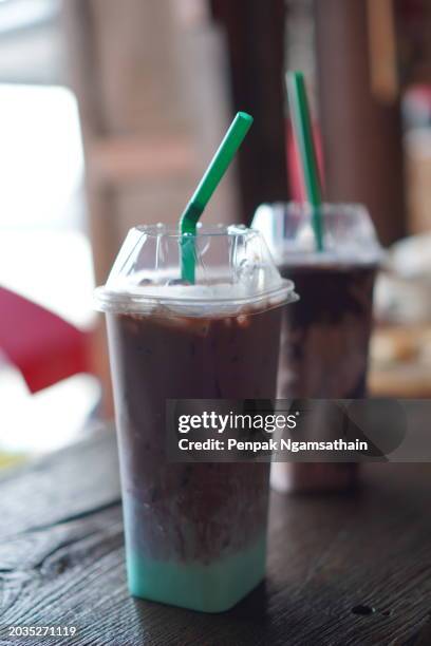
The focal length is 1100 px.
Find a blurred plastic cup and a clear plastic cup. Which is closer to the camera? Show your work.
Blurred plastic cup: at (322, 318), depth ≈ 67.8 cm
Clear plastic cup: at (191, 361), depth ≈ 53.4 cm
Depths: 53.4 < 67.8
Closer to the camera: clear plastic cup
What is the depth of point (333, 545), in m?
0.615
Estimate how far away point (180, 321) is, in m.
0.531
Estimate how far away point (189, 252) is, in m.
0.544
